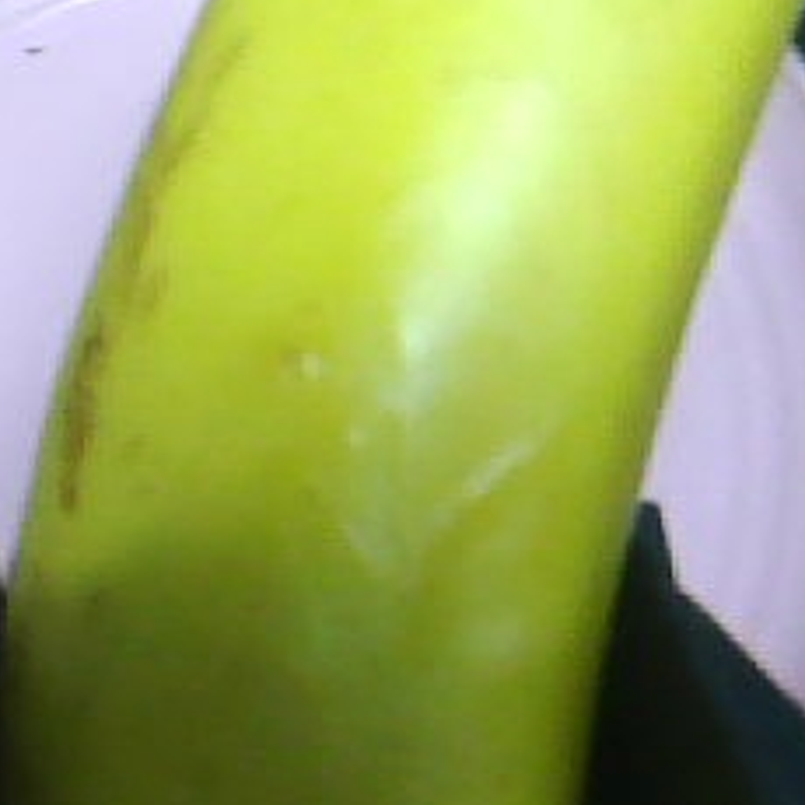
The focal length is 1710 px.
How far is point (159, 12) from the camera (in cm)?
29.1
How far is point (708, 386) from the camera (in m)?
0.273
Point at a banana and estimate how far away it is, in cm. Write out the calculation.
Pixel: (365, 379)
Opposite edges: (93, 291), (650, 430)
Apparent span = sqrt((650 - 93)**2 + (430 - 291)**2) = 574 px
Real span ~ 3.6 cm
Depth = focal length * real span / apparent span = 1710 * 3.6 / 574 = 10.7 cm
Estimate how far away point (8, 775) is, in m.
0.106
